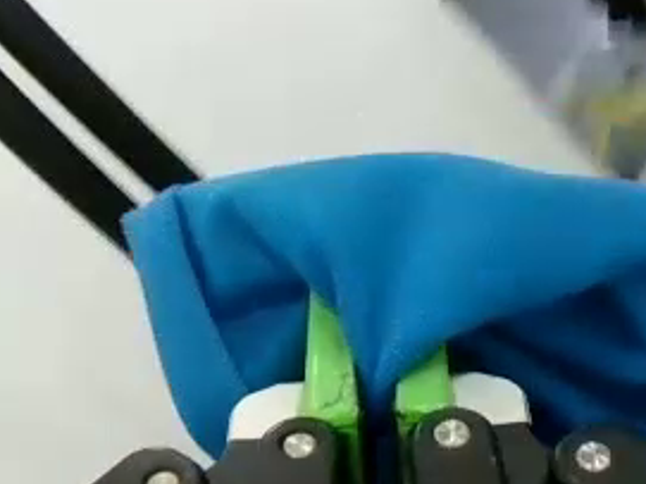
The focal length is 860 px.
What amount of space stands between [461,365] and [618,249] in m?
0.034

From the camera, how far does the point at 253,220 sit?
14.8cm

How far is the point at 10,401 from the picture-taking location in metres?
0.587

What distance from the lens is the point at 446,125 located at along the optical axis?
45.60 inches

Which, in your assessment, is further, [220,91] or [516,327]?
[220,91]

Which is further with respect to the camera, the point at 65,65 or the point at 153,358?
the point at 153,358

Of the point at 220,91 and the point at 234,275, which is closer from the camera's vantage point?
the point at 234,275

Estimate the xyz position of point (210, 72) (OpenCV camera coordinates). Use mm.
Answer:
(-118, -173, 883)

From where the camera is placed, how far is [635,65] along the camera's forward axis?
2282 millimetres

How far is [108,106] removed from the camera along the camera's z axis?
0.402 metres

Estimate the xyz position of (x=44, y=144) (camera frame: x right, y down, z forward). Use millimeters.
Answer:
(-129, -42, 383)

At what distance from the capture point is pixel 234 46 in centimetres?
91.9

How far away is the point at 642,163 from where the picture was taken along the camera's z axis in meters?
1.897

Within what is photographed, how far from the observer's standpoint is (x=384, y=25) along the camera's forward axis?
1.139m

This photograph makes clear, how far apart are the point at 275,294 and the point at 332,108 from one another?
0.868 meters

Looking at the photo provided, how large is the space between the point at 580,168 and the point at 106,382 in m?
1.015

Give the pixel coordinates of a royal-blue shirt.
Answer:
[592, 287]

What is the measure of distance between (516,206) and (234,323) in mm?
53
